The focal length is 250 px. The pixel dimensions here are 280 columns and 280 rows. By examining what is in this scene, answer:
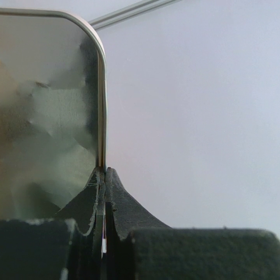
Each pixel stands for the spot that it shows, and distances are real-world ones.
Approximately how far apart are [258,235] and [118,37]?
0.931m

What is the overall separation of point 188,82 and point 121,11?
335 mm

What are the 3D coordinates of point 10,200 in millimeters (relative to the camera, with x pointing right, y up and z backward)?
(-96, -45, -177)

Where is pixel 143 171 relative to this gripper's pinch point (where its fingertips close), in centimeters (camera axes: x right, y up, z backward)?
(2.9, -8.7, -72.0)

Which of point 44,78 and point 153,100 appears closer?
point 44,78

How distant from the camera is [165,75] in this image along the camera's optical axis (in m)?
0.852

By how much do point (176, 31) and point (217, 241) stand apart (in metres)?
0.896

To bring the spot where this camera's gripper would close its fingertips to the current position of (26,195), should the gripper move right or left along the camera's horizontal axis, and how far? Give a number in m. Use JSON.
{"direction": "left", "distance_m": 0.061}

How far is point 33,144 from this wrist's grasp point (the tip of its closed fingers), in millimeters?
49

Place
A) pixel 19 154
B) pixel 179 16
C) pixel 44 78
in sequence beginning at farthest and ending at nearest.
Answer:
pixel 179 16, pixel 19 154, pixel 44 78

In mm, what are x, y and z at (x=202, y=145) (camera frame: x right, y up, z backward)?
(193, -19, -831)

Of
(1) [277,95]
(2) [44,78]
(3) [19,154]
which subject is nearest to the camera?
(2) [44,78]

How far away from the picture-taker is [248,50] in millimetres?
804

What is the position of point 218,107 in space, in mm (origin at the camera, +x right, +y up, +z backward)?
(240, 100, -821)

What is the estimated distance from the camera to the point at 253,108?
0.803 m

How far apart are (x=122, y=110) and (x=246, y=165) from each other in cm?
42.9

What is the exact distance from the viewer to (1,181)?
0.551ft

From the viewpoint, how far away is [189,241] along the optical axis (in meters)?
0.033

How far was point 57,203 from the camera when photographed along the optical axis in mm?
175

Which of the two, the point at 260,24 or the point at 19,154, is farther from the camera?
the point at 260,24

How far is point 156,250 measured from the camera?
3.2 cm

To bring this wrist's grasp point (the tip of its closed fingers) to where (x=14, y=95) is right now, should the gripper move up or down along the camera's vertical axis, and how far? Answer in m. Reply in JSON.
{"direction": "up", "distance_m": 0.045}

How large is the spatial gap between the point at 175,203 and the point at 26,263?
2.796 feet

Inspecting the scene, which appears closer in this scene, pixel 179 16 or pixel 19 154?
pixel 19 154

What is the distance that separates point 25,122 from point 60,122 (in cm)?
2.3

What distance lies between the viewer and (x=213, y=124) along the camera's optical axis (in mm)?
824

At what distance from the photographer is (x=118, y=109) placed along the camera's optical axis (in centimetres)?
88.4
